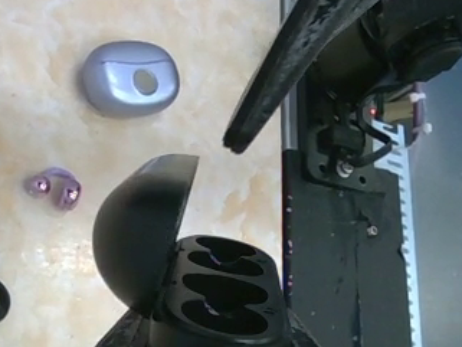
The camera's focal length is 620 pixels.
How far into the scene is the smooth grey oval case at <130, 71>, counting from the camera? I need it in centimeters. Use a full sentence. The estimated depth of the smooth grey oval case at <130, 71> from the camera is 38.6 cm.
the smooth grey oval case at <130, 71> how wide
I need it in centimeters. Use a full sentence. To fit around the smooth grey oval case at <130, 71>, the fingers should spread 6.2 cm.
